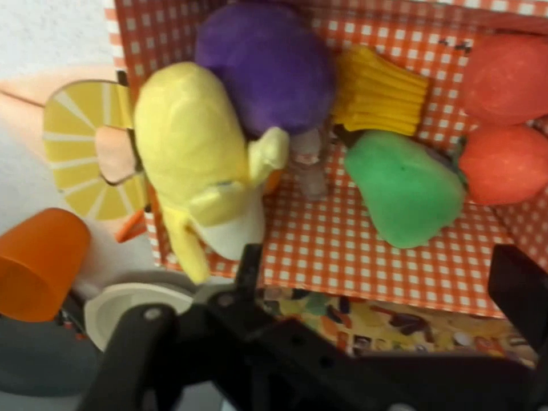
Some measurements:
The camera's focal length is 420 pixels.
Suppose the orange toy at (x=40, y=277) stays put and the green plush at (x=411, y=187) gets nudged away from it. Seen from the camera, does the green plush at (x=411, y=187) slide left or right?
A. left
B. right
B

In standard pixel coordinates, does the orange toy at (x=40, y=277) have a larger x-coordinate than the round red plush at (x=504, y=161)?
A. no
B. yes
A

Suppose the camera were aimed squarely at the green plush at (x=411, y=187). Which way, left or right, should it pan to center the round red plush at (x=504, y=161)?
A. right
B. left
A

